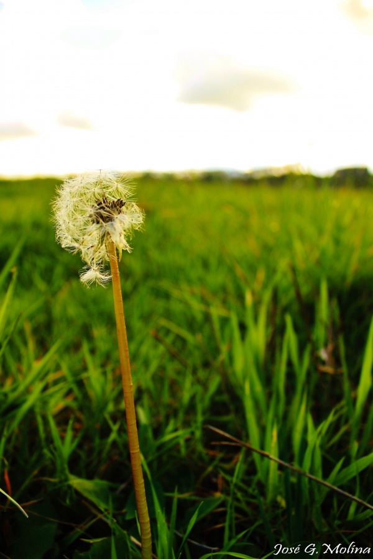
Quick one: is the fluffy white seed under 1.7 cm wide?
no
